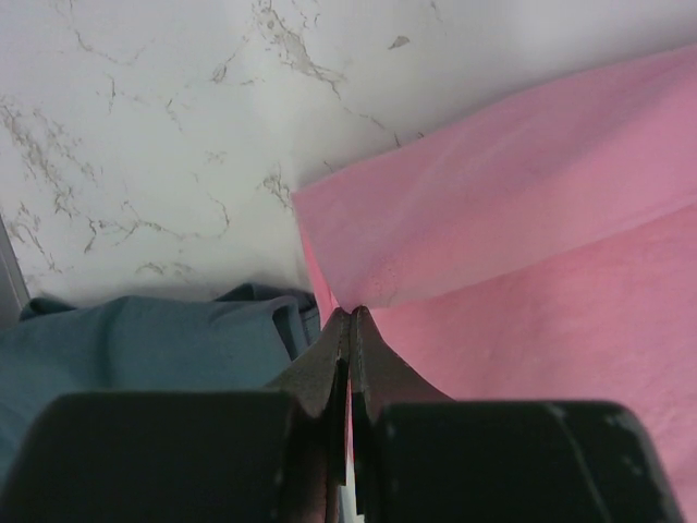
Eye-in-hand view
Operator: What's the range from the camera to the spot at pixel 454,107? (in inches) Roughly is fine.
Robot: Around 10 inches.
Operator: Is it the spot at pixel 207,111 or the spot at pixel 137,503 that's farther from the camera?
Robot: The spot at pixel 207,111.
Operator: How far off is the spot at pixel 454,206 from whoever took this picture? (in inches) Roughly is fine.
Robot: Around 8 inches.
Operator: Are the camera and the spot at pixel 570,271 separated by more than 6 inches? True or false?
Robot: True.
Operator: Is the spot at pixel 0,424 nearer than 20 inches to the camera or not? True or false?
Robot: True.
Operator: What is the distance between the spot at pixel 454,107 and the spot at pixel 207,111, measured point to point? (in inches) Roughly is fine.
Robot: Around 6 inches.
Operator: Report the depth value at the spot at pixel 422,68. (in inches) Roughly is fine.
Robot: Around 10 inches.
